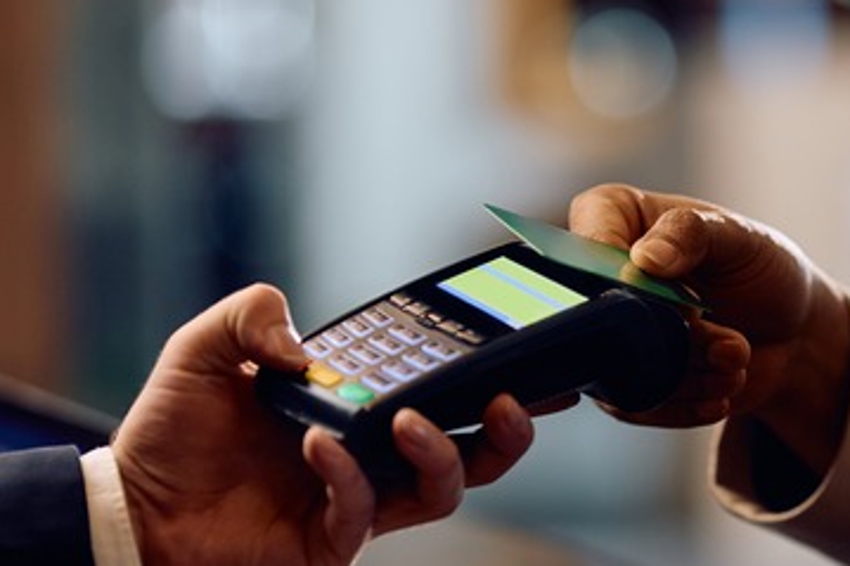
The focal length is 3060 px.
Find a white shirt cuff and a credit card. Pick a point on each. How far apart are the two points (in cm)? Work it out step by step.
White shirt cuff: pixel (114, 552), depth ~ 104.7 cm
Credit card: pixel (590, 256), depth ~ 110.2 cm
Difference in the image plane ~ 19.1 cm
Depth difference = 110.2 - 104.7 = 5.5 cm
Total distance = sqrt(difference in the image plane**2 + depth difference**2) = sqrt(19.1**2 + 5.5**2) = 19.9 cm
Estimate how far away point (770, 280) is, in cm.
123.1
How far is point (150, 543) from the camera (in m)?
1.07
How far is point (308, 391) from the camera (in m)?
1.03
